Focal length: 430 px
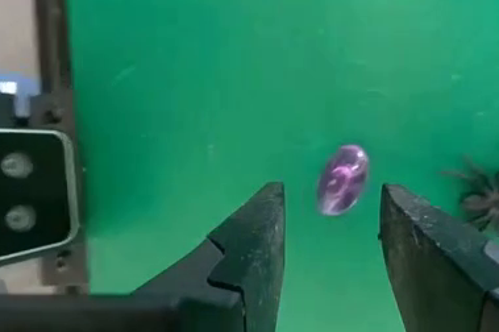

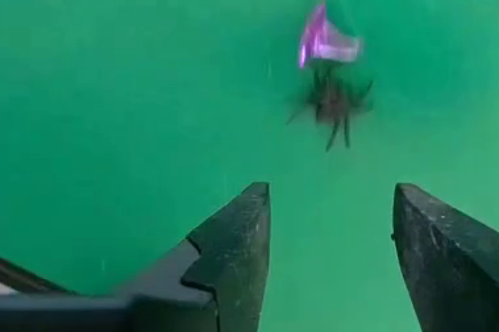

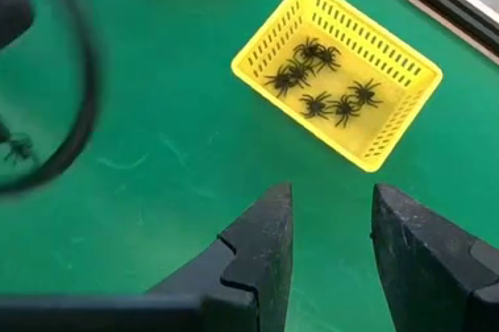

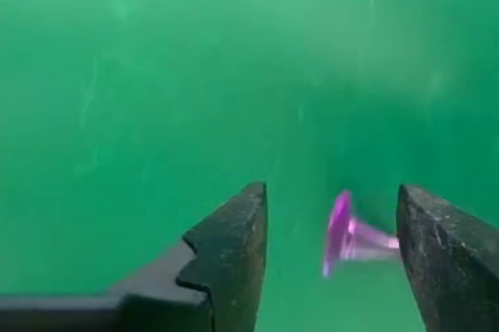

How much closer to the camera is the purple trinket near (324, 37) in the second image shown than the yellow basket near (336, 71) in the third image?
26.8 cm.
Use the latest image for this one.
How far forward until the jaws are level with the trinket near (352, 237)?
1.1 cm.
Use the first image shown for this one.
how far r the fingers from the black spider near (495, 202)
5.1 cm.
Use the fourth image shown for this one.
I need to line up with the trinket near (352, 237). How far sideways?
Right: 0.4 cm.
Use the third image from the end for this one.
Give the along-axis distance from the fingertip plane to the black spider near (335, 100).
6.3 cm.
